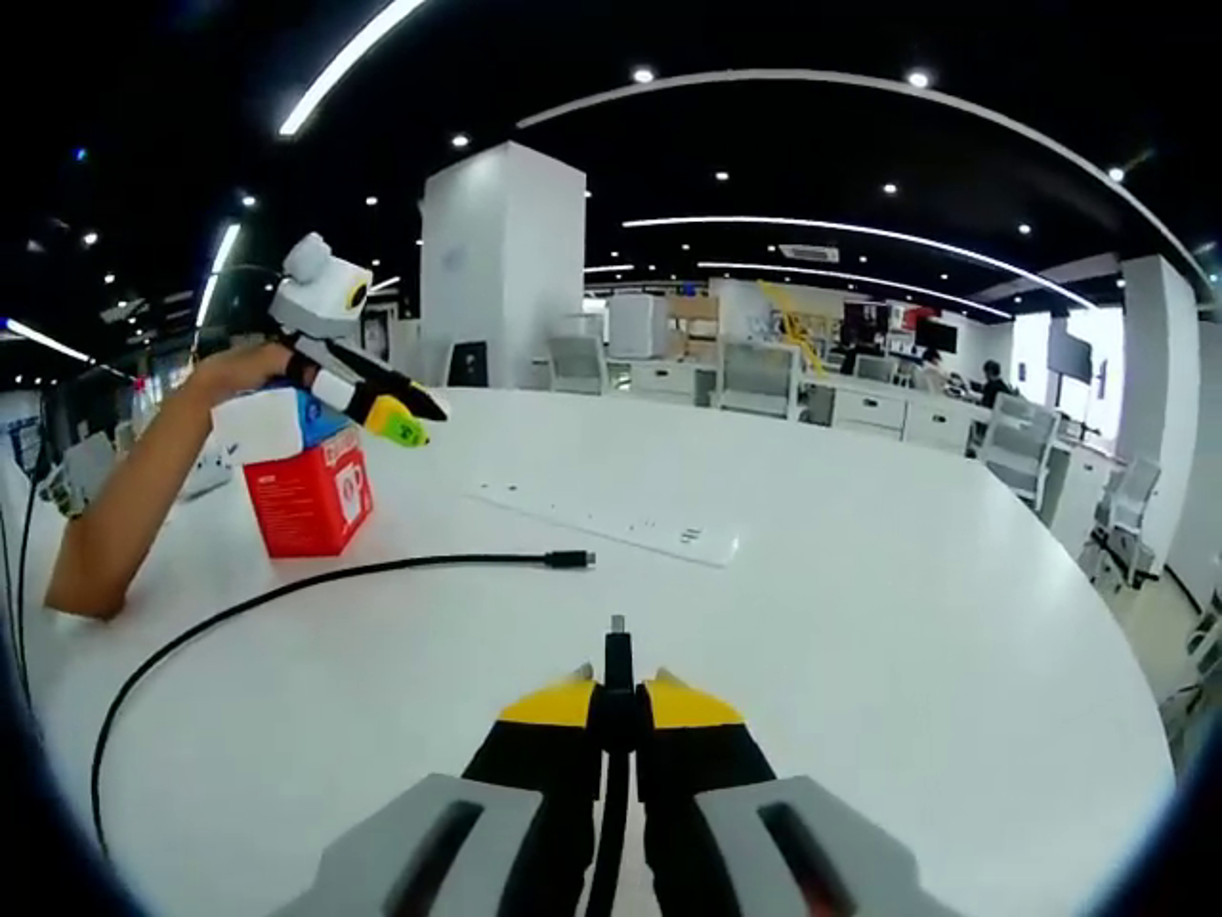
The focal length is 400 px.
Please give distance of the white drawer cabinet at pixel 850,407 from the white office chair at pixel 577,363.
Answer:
about 65.1 inches
